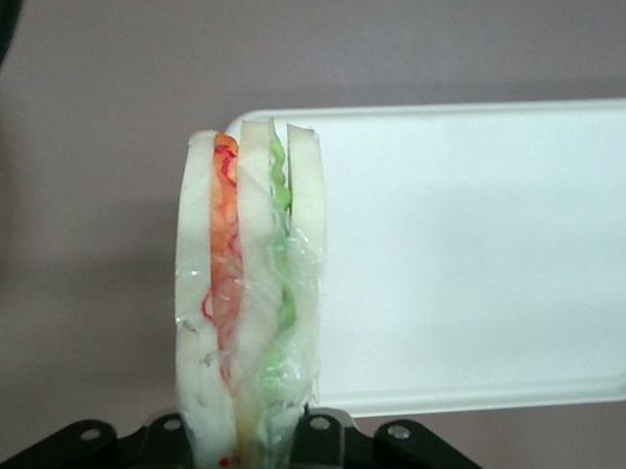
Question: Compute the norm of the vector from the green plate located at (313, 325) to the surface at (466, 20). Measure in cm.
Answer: Not in view

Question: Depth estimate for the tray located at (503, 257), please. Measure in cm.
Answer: ~40.1 centimeters

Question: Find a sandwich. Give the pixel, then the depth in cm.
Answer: (247, 294), 12.2 centimeters

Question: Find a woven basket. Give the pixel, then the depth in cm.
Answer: Not visible

